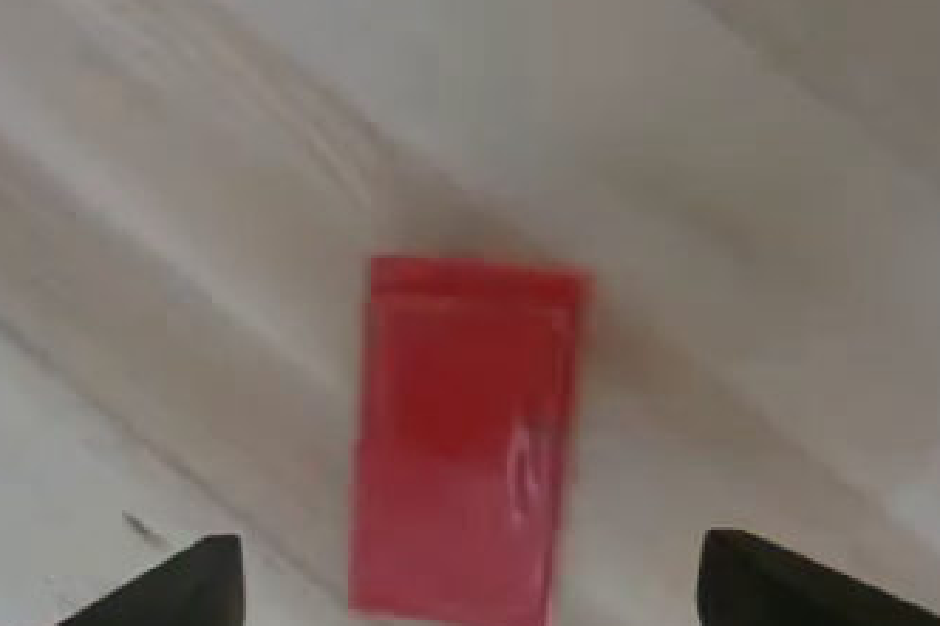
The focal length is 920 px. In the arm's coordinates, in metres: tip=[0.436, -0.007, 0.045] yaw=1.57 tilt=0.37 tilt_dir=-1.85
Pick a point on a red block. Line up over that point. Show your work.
Red block: pixel (471, 321)
Where the gripper would land: (552, 475)
Offset right in the image ≈ -0.013 m
Offset up in the image ≈ 0.024 m
Image right, in the arm's axes = (cos(yaw), sin(yaw)) = (cos(1.57), sin(1.57)) = (0.001, 1.000)
Image up, in the arm's axes = (-sin(yaw), cos(yaw)) = (-1.000, 0.001)
Move = offset right × image right + offset up × image up = -0.013 × (0.001, 1.000) + 0.024 × (-1.000, 0.001) = (-0.024, -0.013) m
Target = tip + move = (0.436, -0.007) + (-0.024, -0.013) = (0.412, -0.020) m
Distance to move = √((-0.024)² + (-0.013)²) = 0.027 m
Lined up before the move (within 0.02 m)? 0.027 ≥ 0.02, so no
